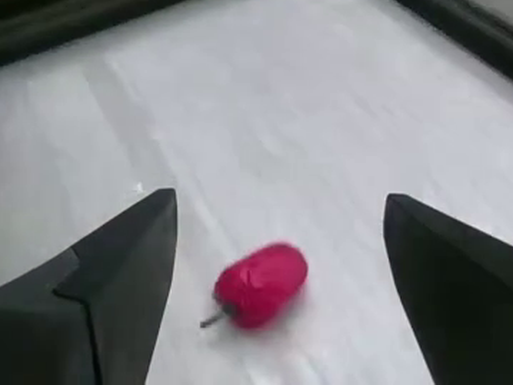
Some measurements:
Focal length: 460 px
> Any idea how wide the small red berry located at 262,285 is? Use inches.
1.0
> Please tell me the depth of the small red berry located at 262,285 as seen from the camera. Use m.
0.175
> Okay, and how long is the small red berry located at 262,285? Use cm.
4.9
